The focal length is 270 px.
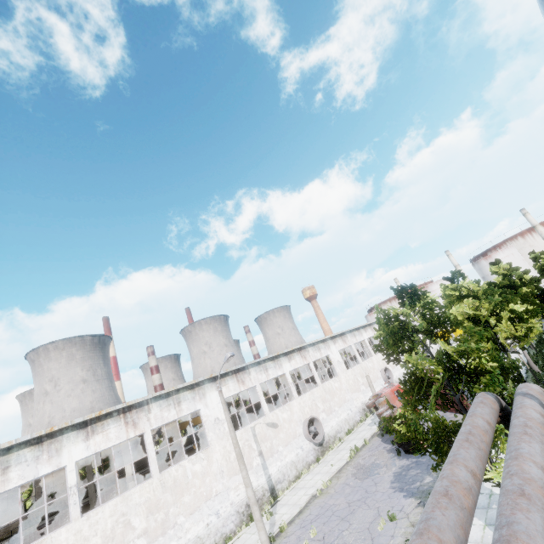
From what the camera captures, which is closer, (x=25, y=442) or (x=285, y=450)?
(x=25, y=442)

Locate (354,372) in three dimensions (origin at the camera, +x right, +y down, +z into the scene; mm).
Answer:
(10588, 12868, 34750)

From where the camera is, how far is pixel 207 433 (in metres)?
19.9

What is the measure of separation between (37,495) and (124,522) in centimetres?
1859

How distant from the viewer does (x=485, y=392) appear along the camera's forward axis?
787 cm

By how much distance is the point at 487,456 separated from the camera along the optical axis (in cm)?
552

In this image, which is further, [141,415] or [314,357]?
[314,357]

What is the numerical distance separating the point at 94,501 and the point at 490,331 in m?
37.4

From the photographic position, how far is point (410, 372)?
9945mm

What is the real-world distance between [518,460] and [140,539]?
63.5 ft

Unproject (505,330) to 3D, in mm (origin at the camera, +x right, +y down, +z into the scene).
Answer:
(15561, 3883, 18141)

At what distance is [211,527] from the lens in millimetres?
17234

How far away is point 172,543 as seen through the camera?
15.7 m

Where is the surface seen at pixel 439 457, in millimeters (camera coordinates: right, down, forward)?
(5497, 6081, 8906)

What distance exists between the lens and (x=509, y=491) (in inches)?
149

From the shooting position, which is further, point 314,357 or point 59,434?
point 314,357

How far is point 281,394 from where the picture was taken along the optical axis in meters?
44.9

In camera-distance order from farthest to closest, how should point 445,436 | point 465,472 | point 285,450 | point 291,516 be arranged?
1. point 285,450
2. point 291,516
3. point 445,436
4. point 465,472

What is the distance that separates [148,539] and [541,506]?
19612mm

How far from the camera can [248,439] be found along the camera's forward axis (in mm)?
21656

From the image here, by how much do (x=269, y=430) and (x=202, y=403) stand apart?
653 cm

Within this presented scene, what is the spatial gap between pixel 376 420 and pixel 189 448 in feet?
72.9

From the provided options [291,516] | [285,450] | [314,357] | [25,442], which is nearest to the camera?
[25,442]
